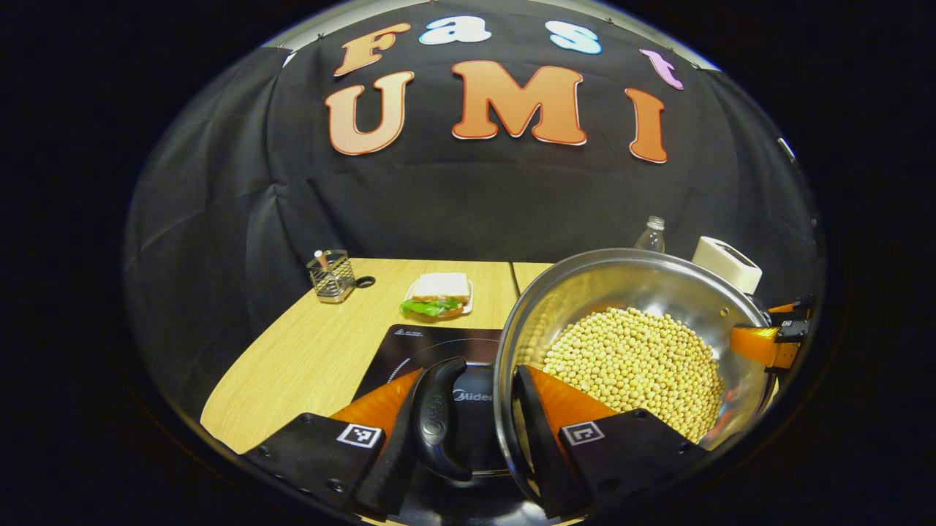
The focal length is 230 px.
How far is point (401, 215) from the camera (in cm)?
70.9
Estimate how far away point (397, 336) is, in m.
0.329
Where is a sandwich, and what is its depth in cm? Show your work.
Pixel: (440, 298)
Endpoints: (412, 295), (470, 295)
Apparent size = 470 - 412 = 58 px
Physical size ≈ 11.2 cm
Depth = focal length · physical size / apparent size = 230 · 11.2 / 58 = 44.4 cm
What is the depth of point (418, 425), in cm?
7.7
